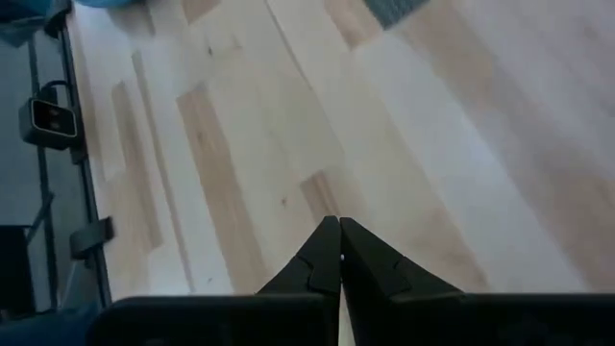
What's the depth to the spot at pixel <203, 280>?
Around 27.4 cm
What's the depth to the spot at pixel <204, 60>?
Around 32.6 cm
What's the depth to the spot at pixel <294, 129>?
Around 26.7 cm
What's the depth to the spot at pixel <184, 119>?
Around 32.0 cm
What's the depth to the spot at pixel <455, 171>?
Around 21.1 cm
What's the depth to the spot at pixel <310, 229>?
Around 24.3 cm
What's the depth to the spot at pixel <224, 230>?
Around 27.5 cm
What's the spatial distance between the spot at pixel <455, 171> and the spot at pixel <203, 280>?
Around 22.4 cm
